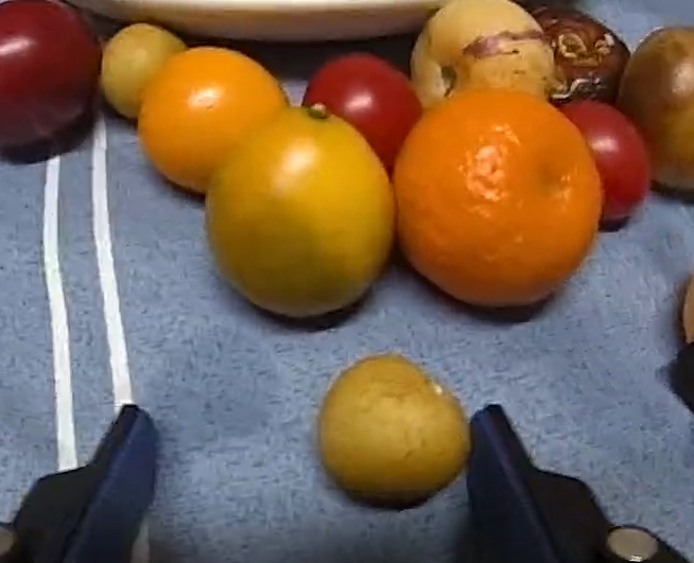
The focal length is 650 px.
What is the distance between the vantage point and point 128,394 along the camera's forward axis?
0.416 ft

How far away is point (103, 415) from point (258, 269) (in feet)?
0.144

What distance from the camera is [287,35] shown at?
0.167 metres

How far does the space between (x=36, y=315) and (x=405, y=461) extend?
88mm

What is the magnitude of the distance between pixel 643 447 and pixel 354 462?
0.064m

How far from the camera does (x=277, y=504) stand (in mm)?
116

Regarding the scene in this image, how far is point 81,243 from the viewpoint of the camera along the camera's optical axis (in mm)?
146

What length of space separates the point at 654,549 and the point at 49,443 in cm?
10.9

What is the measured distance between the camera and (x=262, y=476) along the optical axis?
119mm

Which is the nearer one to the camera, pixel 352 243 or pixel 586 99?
pixel 352 243

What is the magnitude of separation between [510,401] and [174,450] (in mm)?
68

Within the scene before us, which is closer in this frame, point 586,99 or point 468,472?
point 468,472

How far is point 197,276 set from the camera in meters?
0.143

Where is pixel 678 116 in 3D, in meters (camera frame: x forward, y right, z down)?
(0.146, 0.084, -0.040)

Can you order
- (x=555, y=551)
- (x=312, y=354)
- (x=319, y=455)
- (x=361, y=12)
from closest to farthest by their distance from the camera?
(x=555, y=551) → (x=319, y=455) → (x=312, y=354) → (x=361, y=12)

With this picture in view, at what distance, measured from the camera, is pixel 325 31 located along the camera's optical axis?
16.5cm

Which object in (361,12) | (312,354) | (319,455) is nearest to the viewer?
(319,455)

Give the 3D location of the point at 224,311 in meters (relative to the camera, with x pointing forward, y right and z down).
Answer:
(0.139, -0.026, 0.006)

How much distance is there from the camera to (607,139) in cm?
14.3

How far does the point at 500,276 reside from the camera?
0.123 meters

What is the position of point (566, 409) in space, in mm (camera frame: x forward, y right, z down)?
(129, 46, 27)

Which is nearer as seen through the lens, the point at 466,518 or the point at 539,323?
the point at 466,518

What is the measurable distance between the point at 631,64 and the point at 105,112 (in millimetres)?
147
